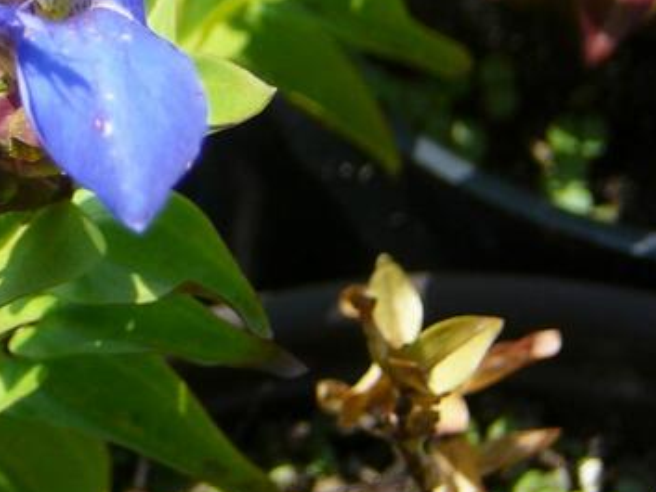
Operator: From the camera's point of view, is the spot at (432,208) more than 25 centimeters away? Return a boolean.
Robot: True
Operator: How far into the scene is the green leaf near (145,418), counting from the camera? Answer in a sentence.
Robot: Its depth is about 40.9 centimeters.
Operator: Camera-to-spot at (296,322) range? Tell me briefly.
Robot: Looks like 45.9 centimeters.
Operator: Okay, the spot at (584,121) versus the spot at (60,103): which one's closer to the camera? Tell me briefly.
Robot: Should be the spot at (60,103).
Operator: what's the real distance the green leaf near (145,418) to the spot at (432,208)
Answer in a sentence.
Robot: I get 9.7 centimeters.
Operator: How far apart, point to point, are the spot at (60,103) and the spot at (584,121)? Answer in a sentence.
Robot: My estimate is 19.2 centimeters.
